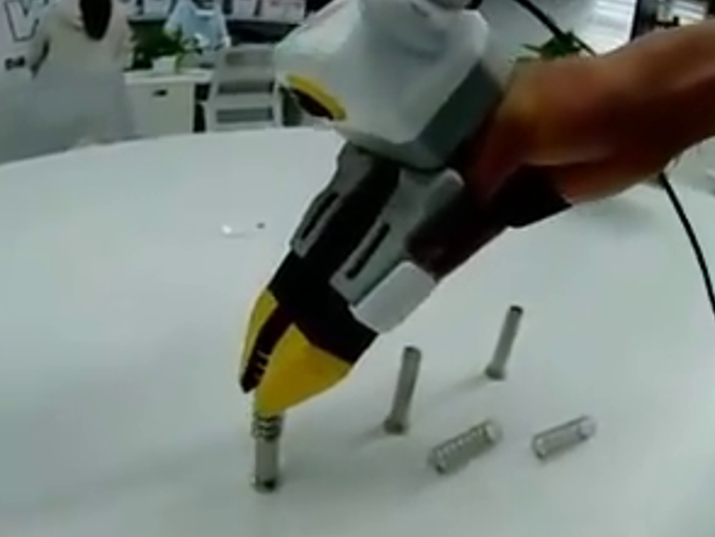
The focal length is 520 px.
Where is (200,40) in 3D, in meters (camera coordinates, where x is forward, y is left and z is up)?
(3.921, 1.312, 1.971)

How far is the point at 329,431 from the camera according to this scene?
30.4 cm

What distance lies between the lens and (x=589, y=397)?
1.199 feet

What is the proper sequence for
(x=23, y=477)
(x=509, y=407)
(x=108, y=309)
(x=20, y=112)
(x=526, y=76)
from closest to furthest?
(x=526, y=76), (x=23, y=477), (x=509, y=407), (x=108, y=309), (x=20, y=112)

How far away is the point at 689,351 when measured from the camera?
18.15 inches

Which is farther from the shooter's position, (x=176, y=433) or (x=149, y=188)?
(x=149, y=188)

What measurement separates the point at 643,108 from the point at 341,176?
0.456 ft

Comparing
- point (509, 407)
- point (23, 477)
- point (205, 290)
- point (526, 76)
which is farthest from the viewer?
point (205, 290)

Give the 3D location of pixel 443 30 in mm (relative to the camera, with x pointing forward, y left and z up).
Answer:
(160, -28, 82)

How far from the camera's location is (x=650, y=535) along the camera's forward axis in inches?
9.48

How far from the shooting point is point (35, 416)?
277 millimetres

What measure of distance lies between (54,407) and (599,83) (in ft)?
1.158

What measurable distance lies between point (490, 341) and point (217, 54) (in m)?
2.914

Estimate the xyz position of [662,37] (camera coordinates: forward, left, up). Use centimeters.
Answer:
(18.2, -13.0, 10.8)

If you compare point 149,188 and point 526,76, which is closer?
point 526,76

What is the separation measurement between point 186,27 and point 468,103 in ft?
14.859

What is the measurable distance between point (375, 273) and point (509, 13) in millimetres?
7487

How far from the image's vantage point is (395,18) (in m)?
0.156

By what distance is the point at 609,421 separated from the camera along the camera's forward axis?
340 mm

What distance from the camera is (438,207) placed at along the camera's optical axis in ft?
0.617

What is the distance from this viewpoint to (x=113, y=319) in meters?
0.391

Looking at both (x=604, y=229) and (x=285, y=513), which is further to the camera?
(x=604, y=229)

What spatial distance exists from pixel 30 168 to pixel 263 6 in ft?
17.313
